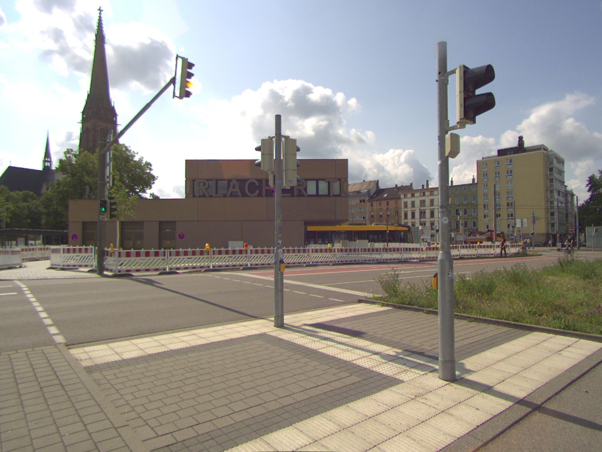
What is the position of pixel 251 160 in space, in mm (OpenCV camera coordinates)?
(-3897, -4948, 29253)

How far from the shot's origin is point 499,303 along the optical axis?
22.3 ft

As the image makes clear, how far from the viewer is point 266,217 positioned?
95.7ft

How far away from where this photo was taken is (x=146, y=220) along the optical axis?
2889 cm

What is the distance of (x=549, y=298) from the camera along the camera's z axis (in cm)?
824

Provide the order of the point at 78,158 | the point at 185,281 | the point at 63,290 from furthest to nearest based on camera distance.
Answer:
the point at 78,158 > the point at 185,281 > the point at 63,290

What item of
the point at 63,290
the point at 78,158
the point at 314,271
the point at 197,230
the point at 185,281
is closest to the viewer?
the point at 63,290

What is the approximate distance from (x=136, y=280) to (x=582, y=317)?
37.7 feet

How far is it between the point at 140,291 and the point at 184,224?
20.1 metres

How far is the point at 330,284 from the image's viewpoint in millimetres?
11651

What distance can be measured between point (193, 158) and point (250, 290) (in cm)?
2147

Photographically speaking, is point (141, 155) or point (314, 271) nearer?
point (314, 271)

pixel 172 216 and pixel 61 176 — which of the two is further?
pixel 61 176

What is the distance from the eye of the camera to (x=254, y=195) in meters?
29.2

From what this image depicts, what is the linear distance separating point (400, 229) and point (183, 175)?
26.6m

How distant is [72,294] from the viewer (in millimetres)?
8999

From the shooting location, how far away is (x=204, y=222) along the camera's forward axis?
95.2ft

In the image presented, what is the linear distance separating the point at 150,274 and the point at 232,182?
16.7 m

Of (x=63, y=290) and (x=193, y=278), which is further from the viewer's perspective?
(x=193, y=278)

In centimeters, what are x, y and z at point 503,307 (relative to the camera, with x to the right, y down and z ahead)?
(363, 141, 667)

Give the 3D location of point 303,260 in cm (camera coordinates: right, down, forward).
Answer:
(16, 197, 2209)

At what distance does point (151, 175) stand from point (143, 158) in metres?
5.23

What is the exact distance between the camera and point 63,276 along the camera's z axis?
45.8ft
